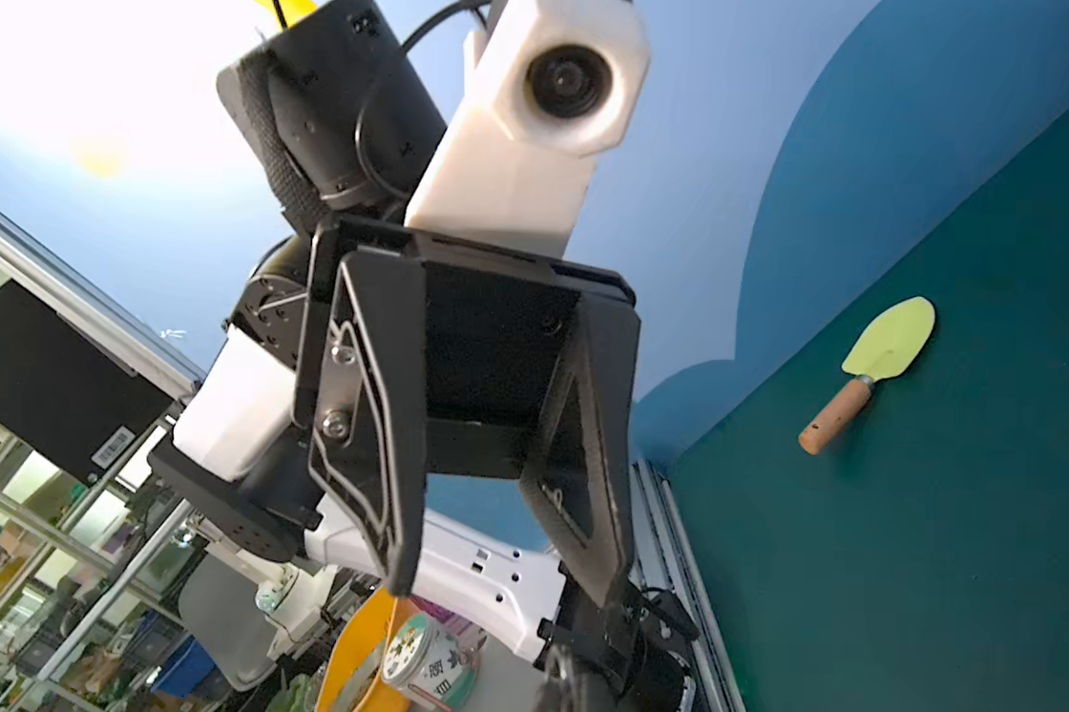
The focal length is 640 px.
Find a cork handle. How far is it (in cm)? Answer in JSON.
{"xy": [854, 396], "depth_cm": 59.4}
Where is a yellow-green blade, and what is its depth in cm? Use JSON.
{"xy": [892, 340], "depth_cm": 62.6}
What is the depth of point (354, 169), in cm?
25.1
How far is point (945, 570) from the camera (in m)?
0.451
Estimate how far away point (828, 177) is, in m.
0.720
